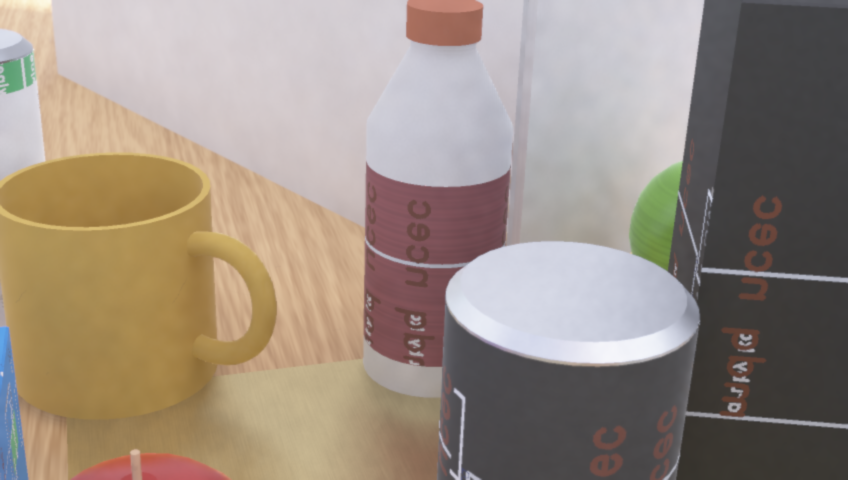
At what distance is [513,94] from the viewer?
0.533m

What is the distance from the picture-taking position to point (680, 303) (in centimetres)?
32.4

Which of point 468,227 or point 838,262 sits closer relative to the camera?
point 838,262

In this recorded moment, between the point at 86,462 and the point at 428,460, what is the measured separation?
0.130 m

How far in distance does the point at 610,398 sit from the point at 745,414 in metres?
0.089

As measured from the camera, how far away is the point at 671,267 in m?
0.418

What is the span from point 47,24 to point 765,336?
0.872m

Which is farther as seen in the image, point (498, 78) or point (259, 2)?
point (259, 2)

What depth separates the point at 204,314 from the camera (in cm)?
47.1

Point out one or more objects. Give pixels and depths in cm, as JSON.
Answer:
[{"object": "mug", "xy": [119, 284], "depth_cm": 43.4}]

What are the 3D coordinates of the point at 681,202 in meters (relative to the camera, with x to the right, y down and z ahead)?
(0.092, -0.013, 0.405)

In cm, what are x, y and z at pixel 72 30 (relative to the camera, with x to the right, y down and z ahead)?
(-27.2, -16.2, 87.4)

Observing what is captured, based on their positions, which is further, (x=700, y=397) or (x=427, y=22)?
(x=427, y=22)

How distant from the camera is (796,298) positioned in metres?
0.354

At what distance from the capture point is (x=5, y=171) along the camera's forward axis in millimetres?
483

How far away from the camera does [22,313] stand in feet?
1.462

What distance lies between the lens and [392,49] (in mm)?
591

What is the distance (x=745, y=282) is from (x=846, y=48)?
0.254 ft
